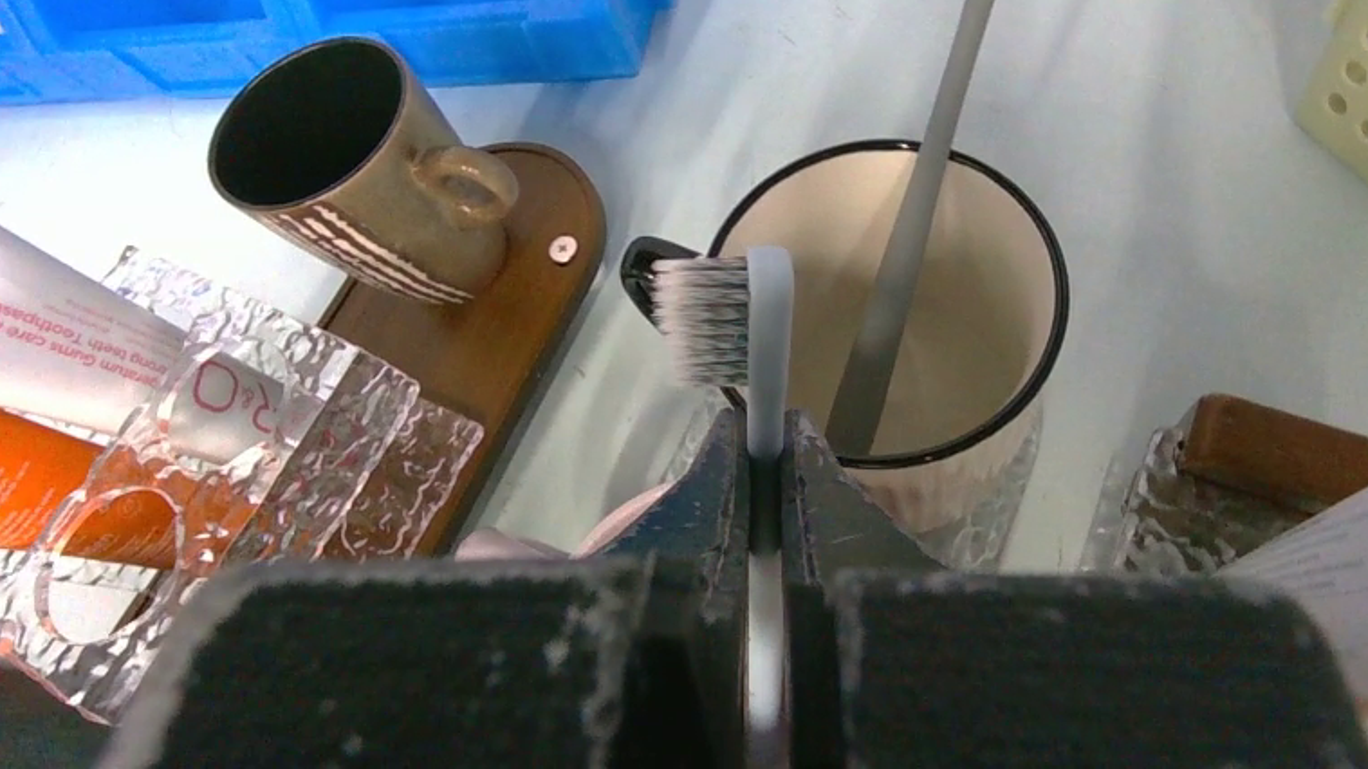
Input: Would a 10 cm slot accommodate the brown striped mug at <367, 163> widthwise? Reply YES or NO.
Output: YES
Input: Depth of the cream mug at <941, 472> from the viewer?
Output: 17.6 cm
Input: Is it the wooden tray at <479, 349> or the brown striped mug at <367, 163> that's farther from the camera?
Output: the wooden tray
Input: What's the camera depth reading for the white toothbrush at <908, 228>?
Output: 20.8 cm
